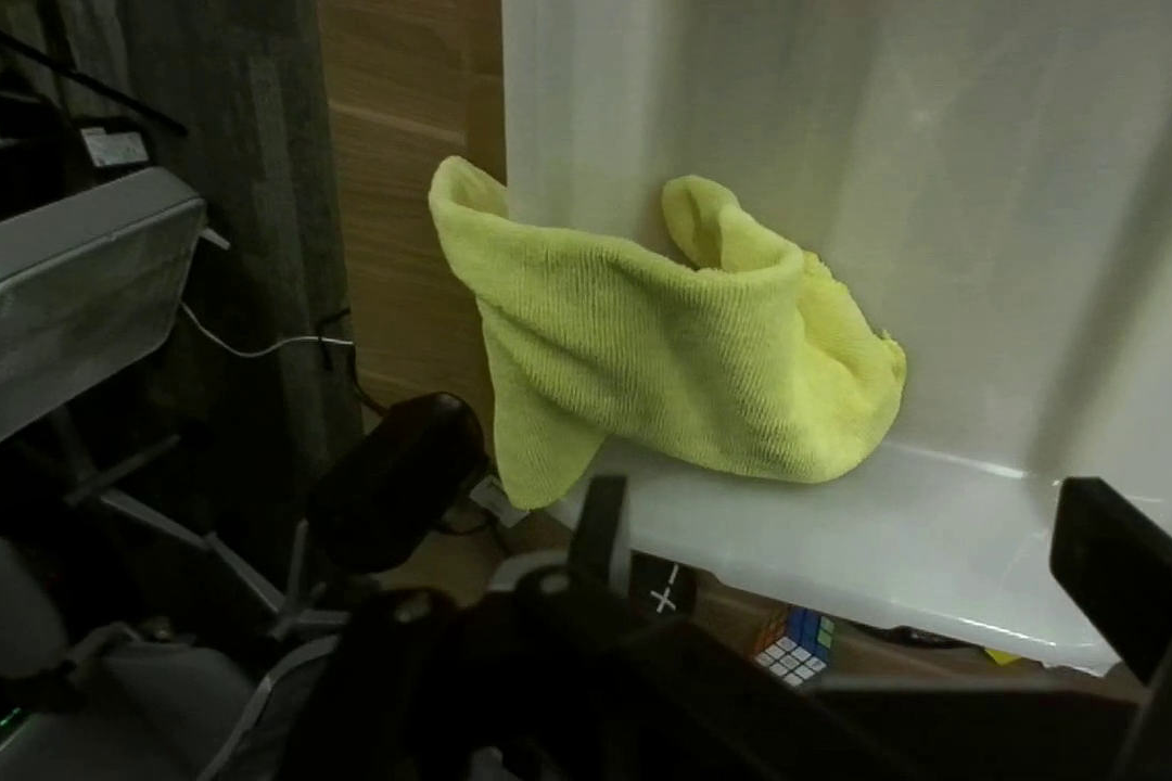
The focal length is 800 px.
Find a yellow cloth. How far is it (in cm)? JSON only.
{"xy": [691, 370], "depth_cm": 28.8}
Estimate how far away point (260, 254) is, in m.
1.882
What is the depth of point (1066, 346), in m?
0.351
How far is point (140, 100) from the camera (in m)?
1.766
